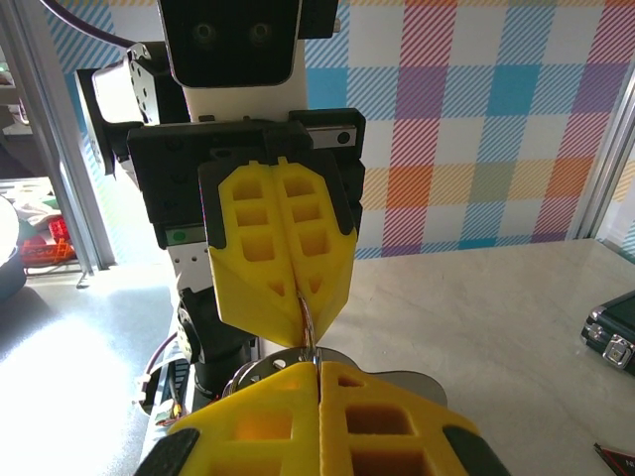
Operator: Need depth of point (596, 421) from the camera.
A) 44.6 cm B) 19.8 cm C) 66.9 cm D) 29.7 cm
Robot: A
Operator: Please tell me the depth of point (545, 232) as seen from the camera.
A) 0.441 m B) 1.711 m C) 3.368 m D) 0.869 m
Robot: D
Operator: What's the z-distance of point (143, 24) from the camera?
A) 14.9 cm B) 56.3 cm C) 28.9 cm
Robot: B
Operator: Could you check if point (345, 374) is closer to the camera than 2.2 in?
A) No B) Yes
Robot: A
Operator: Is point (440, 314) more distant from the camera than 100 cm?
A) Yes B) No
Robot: B
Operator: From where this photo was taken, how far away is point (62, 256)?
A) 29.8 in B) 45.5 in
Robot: A
